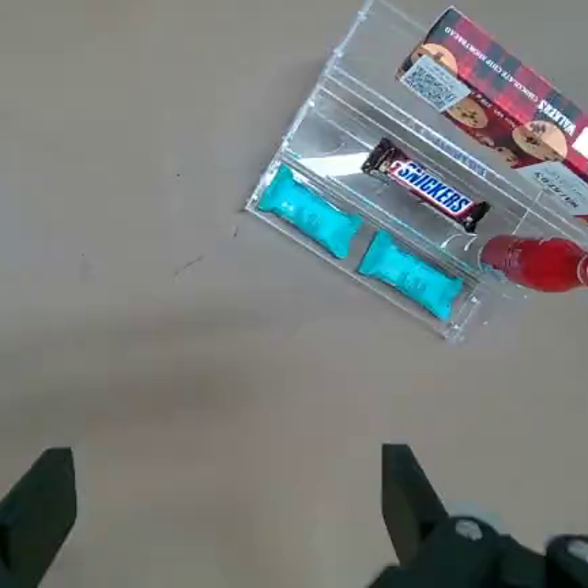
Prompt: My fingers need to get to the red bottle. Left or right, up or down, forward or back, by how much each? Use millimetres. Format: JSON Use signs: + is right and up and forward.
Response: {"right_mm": 257, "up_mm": 17, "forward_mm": 316}

